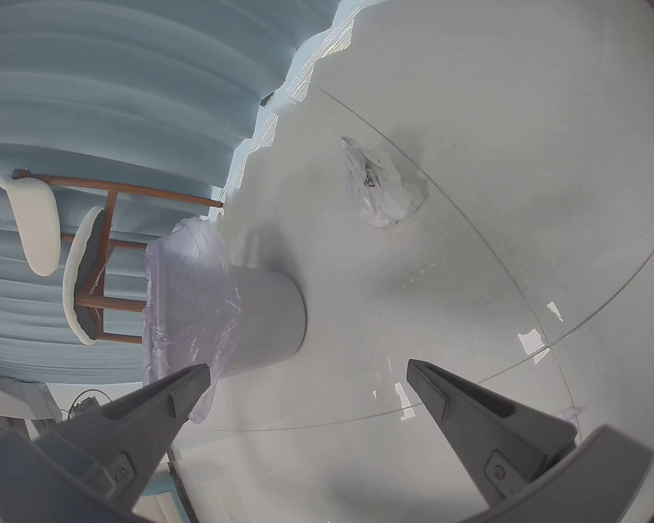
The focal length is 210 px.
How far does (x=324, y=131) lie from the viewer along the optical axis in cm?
39.3

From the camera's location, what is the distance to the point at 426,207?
0.252 metres

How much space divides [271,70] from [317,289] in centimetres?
55.5

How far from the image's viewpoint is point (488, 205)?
202 millimetres

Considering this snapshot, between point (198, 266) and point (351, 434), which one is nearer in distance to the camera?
point (198, 266)

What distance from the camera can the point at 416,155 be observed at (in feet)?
0.867

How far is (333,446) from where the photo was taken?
0.970 ft

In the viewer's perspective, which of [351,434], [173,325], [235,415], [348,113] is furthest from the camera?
[235,415]

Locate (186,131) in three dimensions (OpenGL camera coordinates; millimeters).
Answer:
(-430, 408, -518)

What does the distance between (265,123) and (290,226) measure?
1.333 feet

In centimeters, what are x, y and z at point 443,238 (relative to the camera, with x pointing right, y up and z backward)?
(13.8, 2.7, -23.5)

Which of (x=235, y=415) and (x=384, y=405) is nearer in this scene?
(x=384, y=405)

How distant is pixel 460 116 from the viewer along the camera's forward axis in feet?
0.725

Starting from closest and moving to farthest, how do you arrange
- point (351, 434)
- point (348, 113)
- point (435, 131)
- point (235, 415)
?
point (435, 131), point (351, 434), point (348, 113), point (235, 415)

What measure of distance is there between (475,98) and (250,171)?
58.7 cm

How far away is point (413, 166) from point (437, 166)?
33 millimetres

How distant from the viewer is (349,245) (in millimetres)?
327

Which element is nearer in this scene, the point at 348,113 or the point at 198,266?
the point at 198,266

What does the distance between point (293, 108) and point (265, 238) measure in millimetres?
355

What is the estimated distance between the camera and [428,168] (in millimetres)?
252

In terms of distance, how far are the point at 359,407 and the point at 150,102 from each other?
2.587 feet

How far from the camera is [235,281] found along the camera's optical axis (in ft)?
0.820

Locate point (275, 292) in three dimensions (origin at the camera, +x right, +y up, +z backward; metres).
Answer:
(-0.084, -0.051, -0.339)
